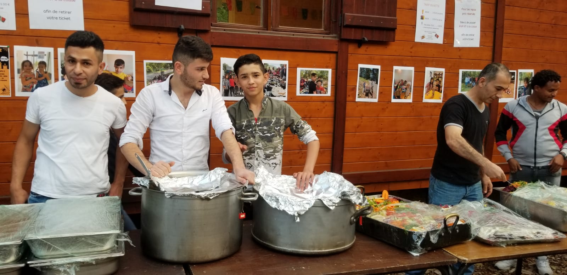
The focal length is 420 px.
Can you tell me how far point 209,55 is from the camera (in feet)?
7.72

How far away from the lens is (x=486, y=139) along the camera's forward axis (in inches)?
197

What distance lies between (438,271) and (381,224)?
2.23 m

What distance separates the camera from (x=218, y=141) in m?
3.85

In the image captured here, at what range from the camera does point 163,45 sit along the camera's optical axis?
348 centimetres

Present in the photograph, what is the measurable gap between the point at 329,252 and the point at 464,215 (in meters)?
1.02

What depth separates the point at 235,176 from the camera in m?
2.12

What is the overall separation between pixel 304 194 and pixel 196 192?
1.99 feet

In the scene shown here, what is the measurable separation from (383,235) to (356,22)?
8.21ft

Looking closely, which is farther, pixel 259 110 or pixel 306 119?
pixel 306 119

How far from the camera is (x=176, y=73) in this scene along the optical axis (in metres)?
2.39

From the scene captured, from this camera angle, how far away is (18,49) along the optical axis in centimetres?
309

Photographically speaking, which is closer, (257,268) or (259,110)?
(257,268)

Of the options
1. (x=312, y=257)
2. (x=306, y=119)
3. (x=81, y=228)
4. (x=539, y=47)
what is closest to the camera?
(x=81, y=228)

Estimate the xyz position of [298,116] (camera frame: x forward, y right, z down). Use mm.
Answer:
(2938, 108, -149)

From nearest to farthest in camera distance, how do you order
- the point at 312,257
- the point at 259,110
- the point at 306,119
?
the point at 312,257 → the point at 259,110 → the point at 306,119

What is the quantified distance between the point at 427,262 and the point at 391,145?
268cm

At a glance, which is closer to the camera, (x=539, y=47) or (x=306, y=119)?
(x=306, y=119)

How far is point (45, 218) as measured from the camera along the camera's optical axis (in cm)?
174

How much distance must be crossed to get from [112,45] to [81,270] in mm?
2191

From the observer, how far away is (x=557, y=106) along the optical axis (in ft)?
13.0

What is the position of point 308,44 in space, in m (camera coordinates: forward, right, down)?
(3.99, 0.24, -0.89)

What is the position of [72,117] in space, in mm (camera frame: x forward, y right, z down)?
(2168, -1096, -103)
